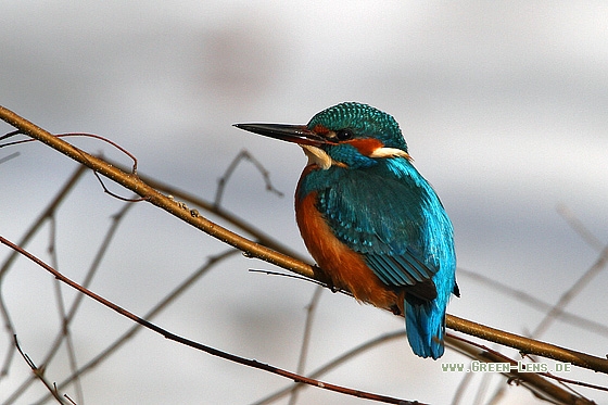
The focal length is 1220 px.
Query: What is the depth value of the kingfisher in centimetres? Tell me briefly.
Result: From where the picture was taken, the kingfisher is about 55.7 cm away.
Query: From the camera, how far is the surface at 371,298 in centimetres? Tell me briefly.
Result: The camera is separated from the surface at 371,298 by 56.1 cm.
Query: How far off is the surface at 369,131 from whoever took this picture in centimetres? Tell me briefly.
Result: The estimated depth of the surface at 369,131 from the camera is 59.3 cm.
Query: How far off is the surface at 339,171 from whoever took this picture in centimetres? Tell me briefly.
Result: The camera sees the surface at 339,171 at a depth of 58.3 cm.
